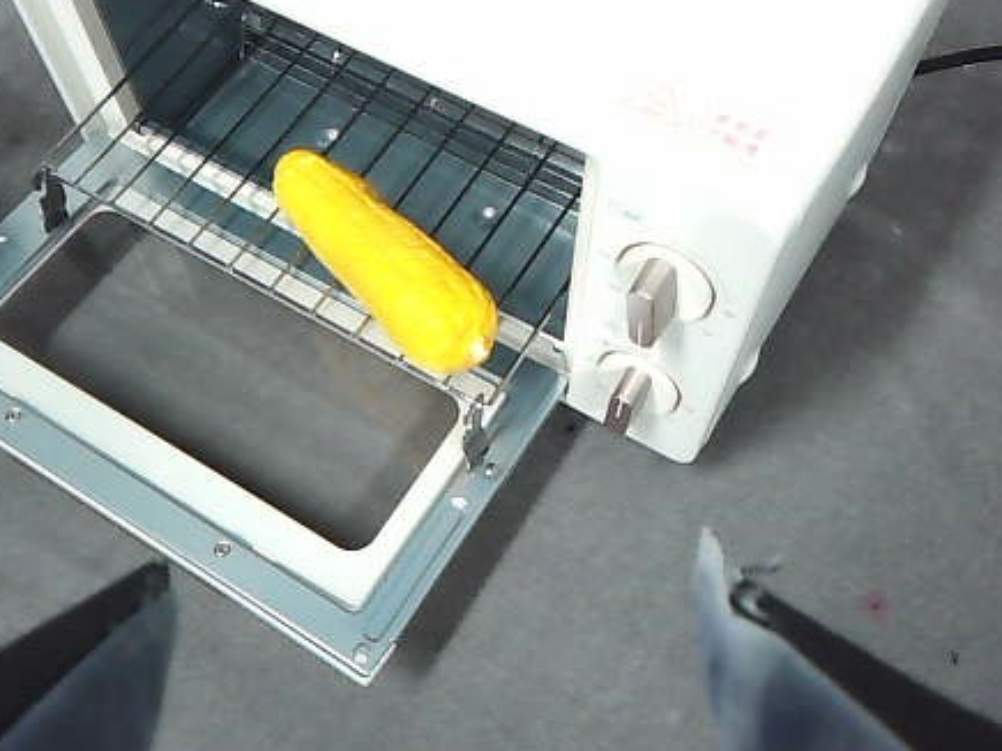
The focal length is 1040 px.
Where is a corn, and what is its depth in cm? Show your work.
Position in the image: (383, 259)
Edge pixels: (350, 292), (415, 227)
Size in pixels = √((415 - 350)² + (292 - 227)²) = 92 px
Actual size ≈ 3.9 cm
Distance from the camera = focal length × actual size / size in pixels = 1040 × 3.9 / 92 = 44.1 cm
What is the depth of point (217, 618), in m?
0.472
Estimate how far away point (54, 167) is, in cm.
59.2
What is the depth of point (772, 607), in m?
0.115
